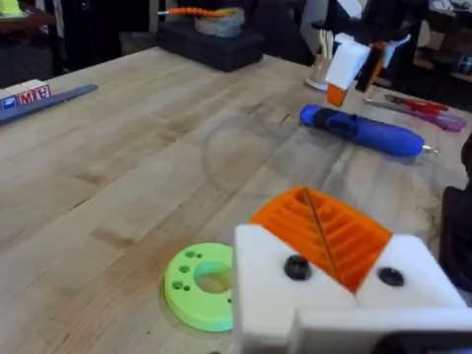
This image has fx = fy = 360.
the blue screwdriver at (388, 138) real width:
4.4 centimeters
the blue screwdriver at (388, 138) actual length:
25.0 centimeters
